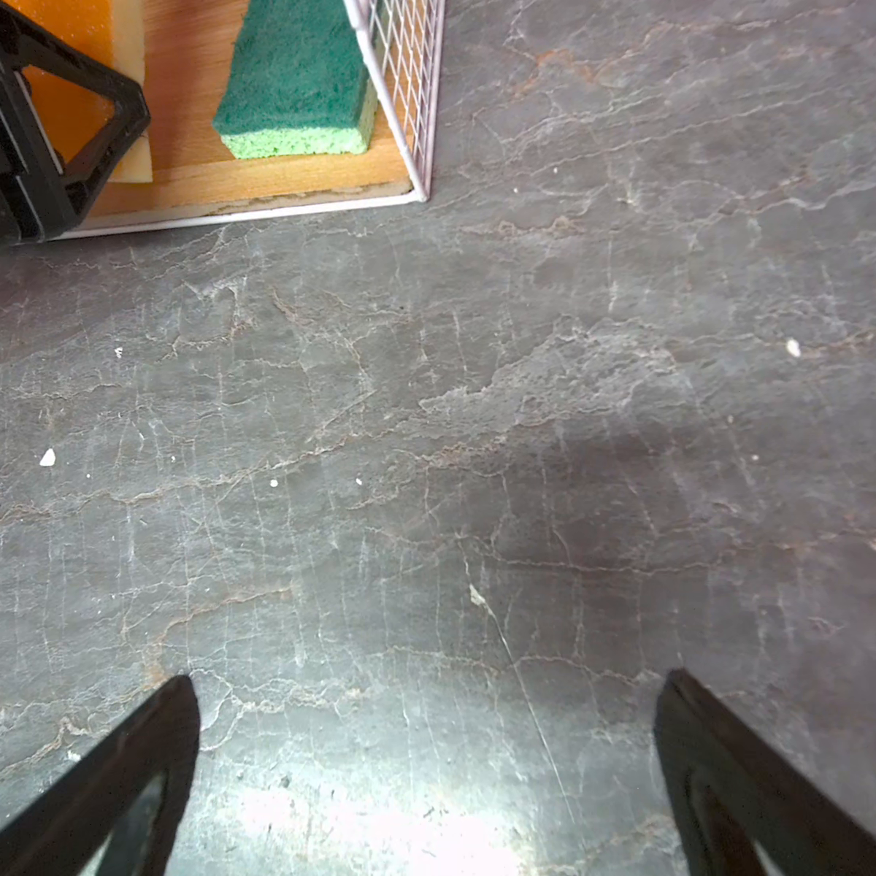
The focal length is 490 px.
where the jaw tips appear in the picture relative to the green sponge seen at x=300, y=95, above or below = Below.
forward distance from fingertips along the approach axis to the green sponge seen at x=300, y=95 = 18.7 centimeters.
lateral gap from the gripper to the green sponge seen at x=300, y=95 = Left: 4.8 centimeters.
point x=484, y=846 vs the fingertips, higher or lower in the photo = Lower.
